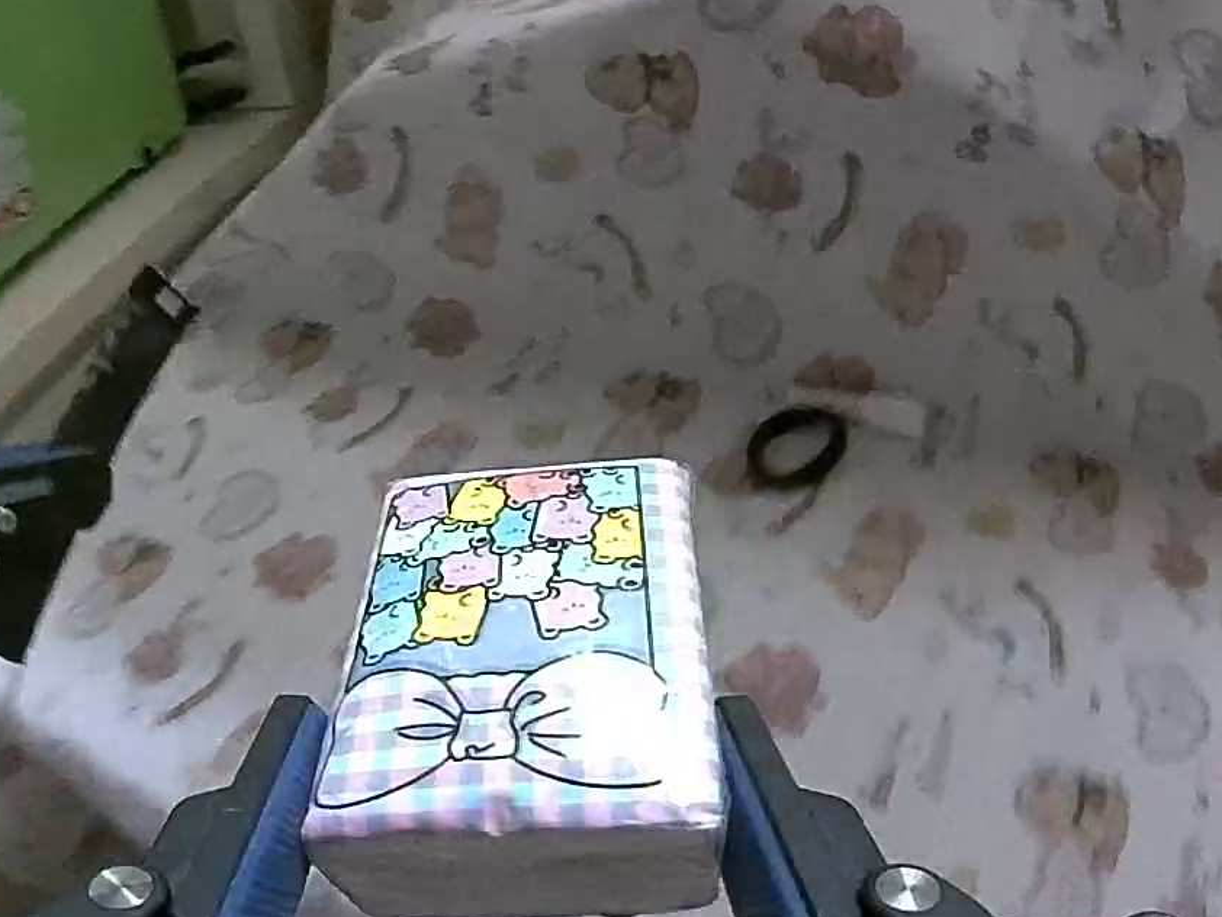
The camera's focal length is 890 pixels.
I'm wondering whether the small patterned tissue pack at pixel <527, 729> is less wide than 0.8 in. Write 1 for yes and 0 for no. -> 0
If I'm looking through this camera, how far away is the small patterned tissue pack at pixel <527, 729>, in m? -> 0.104 m
